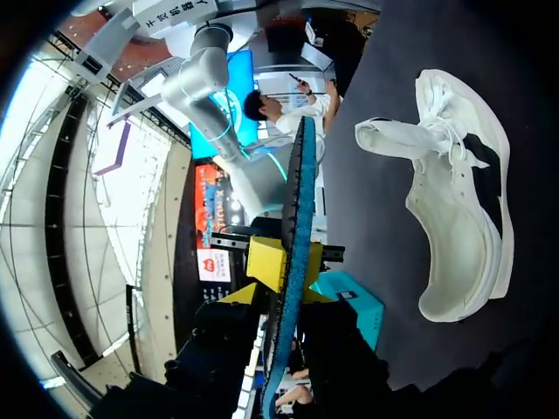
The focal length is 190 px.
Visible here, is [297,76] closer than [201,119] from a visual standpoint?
No

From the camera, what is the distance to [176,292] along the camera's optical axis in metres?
4.986

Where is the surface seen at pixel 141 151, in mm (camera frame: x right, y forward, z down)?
(-3850, 3990, -1772)

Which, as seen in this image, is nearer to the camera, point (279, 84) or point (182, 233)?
point (279, 84)

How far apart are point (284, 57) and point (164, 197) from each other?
5367 mm

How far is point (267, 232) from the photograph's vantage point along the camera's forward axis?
0.187m

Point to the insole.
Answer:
(297, 193)

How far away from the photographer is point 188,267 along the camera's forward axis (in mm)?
5491

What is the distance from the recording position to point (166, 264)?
483.2 cm

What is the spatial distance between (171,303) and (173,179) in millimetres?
3994

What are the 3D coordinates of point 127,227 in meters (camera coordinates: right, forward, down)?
(-4.335, 4.017, 0.392)

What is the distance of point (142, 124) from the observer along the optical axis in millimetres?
3639

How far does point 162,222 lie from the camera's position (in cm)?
497.2

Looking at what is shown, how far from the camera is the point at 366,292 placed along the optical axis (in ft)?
1.484

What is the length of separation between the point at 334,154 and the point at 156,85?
320.0 centimetres

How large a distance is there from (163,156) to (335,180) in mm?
5854

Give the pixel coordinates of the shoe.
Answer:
[458, 219]

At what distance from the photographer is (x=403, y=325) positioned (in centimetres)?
26.5

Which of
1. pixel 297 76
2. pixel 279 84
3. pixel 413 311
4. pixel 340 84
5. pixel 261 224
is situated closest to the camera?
pixel 261 224
